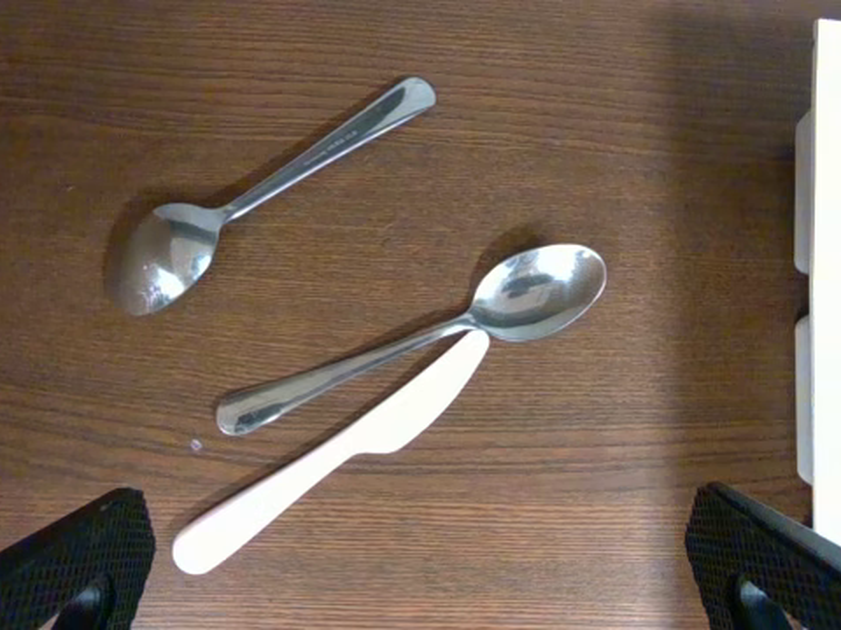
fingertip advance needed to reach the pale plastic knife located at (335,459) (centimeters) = 14.0
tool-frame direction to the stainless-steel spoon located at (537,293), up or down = down
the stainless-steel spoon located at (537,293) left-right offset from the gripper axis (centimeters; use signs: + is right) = 5.5
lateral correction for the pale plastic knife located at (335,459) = left
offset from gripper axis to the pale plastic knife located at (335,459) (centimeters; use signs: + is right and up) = (-4.1, -10.6)
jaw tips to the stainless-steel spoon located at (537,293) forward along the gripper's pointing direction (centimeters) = 18.4
